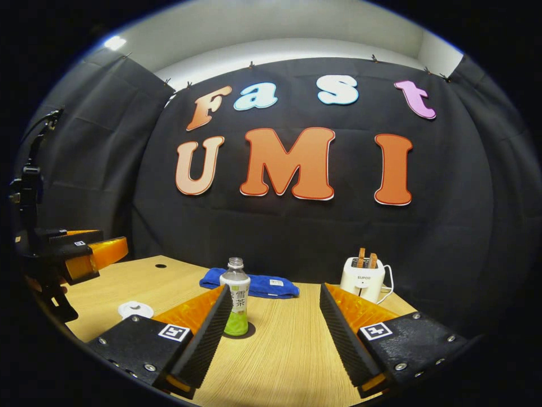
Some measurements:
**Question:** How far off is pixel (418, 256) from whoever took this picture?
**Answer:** It's 0.491 metres away.

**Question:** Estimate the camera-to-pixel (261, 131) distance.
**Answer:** I'd estimate 0.761 metres.

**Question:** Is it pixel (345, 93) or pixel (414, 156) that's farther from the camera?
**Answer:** The more distant is pixel (345, 93).

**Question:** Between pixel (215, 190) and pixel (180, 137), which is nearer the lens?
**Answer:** Pixel (215, 190).

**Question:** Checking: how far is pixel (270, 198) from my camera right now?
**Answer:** The depth is 0.723 metres.

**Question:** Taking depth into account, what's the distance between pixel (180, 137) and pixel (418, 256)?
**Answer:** That's roughly 1.378 metres.

